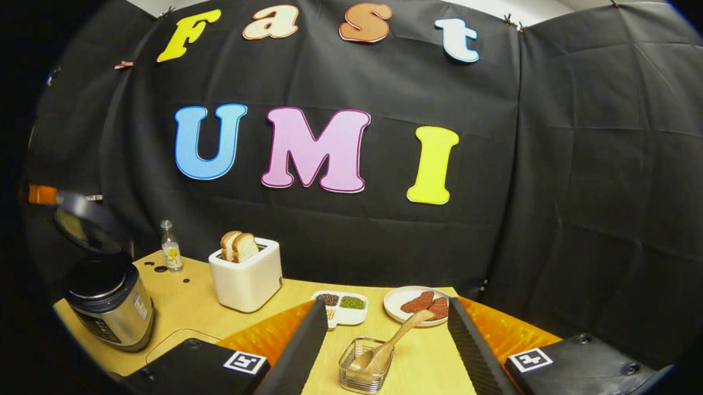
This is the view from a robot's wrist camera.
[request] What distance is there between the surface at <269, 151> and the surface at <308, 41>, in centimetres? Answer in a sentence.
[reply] Measured in 3D, the distance from the surface at <269, 151> to the surface at <308, 41> is 50.0 centimetres.
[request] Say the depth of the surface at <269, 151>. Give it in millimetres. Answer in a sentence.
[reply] The surface at <269, 151> has a depth from the camera of 805 millimetres.
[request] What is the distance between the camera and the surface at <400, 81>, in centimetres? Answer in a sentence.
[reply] The surface at <400, 81> appears at a camera distance of 80.5 centimetres.
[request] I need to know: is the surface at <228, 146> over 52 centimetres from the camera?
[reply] yes
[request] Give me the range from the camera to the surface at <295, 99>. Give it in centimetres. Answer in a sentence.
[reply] From where the picture was taken, the surface at <295, 99> is about 78.5 centimetres away.
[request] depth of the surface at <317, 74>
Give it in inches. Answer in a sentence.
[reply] In camera coordinates, the surface at <317, 74> has a depth of 30.6 inches.
